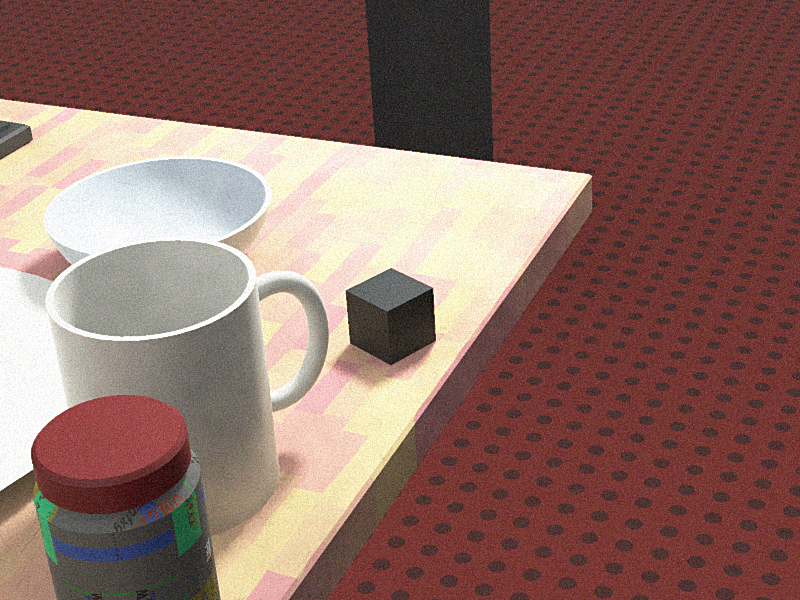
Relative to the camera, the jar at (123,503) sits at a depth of 48.4 cm.
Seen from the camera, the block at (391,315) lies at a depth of 71.4 cm.
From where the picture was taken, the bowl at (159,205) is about 86.8 cm away.
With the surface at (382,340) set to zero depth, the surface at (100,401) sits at -20.4 cm.
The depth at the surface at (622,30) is 356.2 cm.
